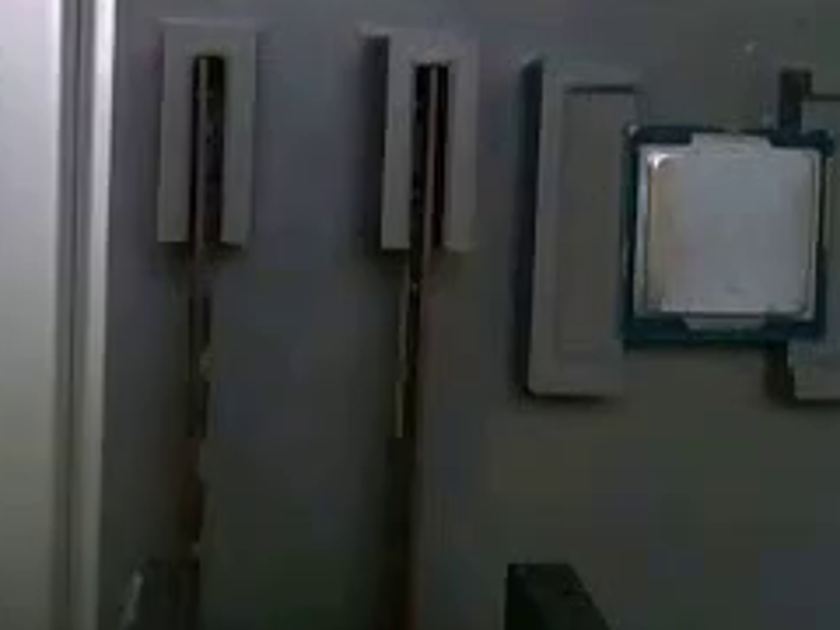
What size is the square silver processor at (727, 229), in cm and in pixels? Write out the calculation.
Real size: about 3.3 cm
Opposite edges: (723, 328), (731, 136)
Size in the image = sqrt((731 - 723)^2 + (328 - 136)^2) = 192 px
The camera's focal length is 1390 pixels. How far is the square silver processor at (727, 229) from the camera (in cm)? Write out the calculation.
Depth = focal length * real size / size in the image = 1390 * 3.3 / 192 = 23.9 cm
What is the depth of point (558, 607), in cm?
13.8
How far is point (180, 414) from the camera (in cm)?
24.3
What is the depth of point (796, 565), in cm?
25.1
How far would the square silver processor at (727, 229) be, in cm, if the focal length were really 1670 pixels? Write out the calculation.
Depth = focal length * real size / size in the image = 1670 * 3.3 / 192 = 28.7 cm
